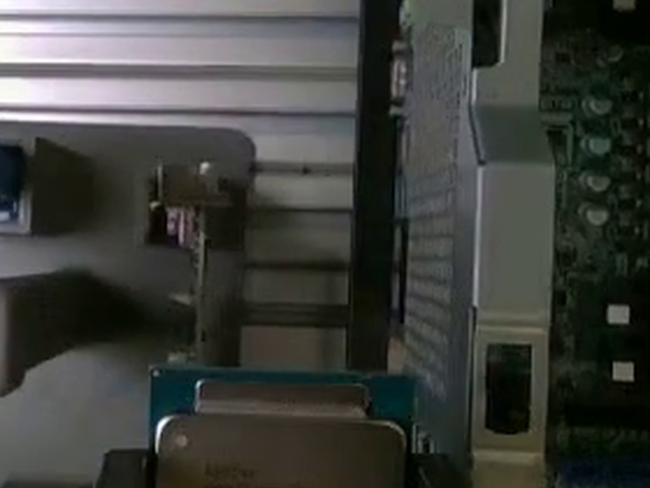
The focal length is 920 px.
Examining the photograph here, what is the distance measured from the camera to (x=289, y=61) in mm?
379

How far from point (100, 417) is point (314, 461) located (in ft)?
0.80

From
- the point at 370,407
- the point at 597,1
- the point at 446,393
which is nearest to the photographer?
the point at 370,407

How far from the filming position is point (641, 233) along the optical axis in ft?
1.19

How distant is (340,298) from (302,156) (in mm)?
60

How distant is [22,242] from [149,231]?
68mm

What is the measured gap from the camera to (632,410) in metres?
0.36

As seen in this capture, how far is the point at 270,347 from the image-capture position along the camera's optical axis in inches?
14.80

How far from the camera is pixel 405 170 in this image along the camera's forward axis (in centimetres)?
32.9

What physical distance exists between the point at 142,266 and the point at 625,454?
0.20 metres

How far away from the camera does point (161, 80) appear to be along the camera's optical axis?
0.38 m

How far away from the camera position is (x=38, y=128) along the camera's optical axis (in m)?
0.37

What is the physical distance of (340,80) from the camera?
38.0 cm

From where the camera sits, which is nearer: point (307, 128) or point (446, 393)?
point (446, 393)

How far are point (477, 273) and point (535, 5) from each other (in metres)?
0.07

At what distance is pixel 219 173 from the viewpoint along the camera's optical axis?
0.37 m

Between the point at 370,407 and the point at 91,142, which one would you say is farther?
the point at 91,142

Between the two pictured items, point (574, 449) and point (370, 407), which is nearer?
point (370, 407)

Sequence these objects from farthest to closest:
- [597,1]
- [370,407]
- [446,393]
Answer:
[597,1] → [446,393] → [370,407]

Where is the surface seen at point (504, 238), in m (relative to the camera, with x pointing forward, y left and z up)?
(0.209, -0.039, 0.001)

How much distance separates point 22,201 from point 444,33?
0.553 ft

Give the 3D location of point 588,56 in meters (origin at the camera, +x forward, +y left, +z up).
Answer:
(0.364, -0.100, 0.072)

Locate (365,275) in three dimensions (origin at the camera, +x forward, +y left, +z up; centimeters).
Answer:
(36.3, -1.5, -1.2)
